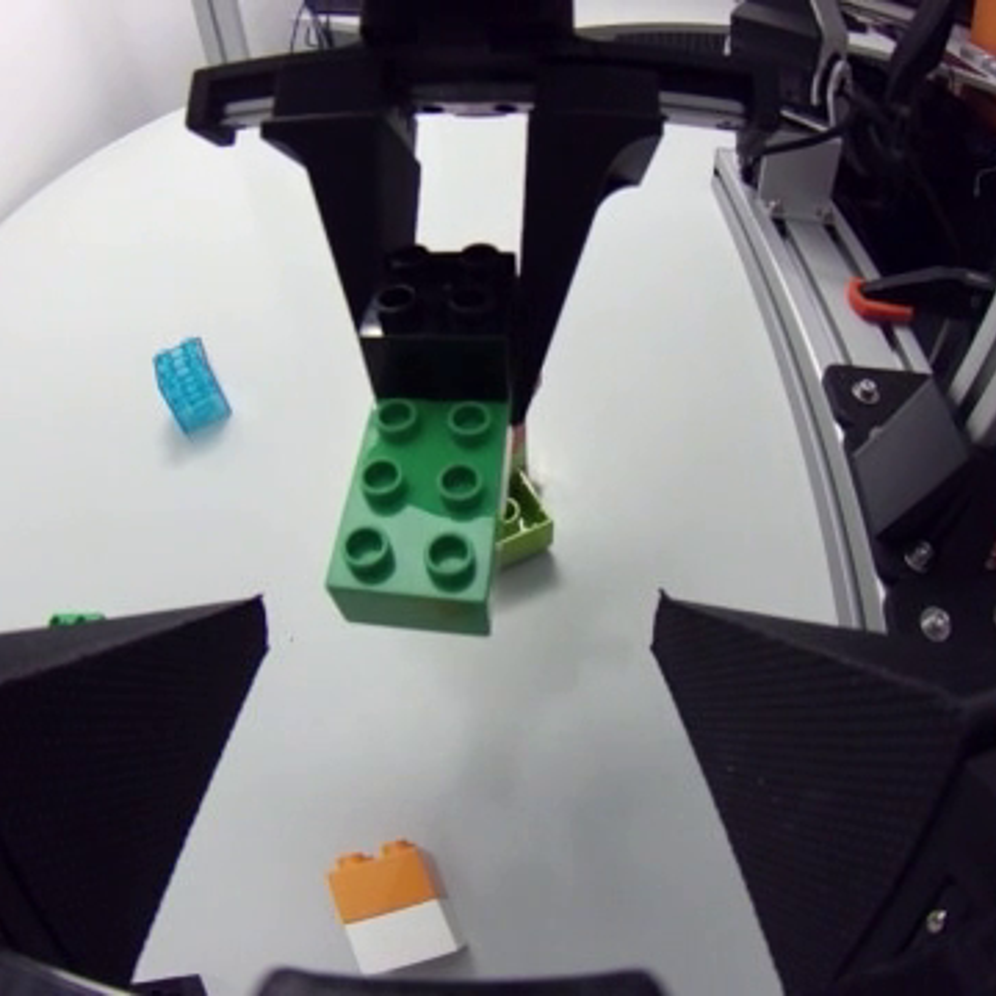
What does the long green brick seen at column 413, row 554 measure across in inches? Leave out the unit. Answer: 1.2
camera to the long green brick seen at column 413, row 554 distance pls
Use inches. Leave out the unit. Answer: 4.7
Please report the distance between the lens and the orange-and-white brick seen at column 388, row 900. Use inches. Leave out the unit. Answer: 6.2
Actual length of the long green brick seen at column 413, row 554, please. Use inches. Leave out the unit. Answer: 1.9
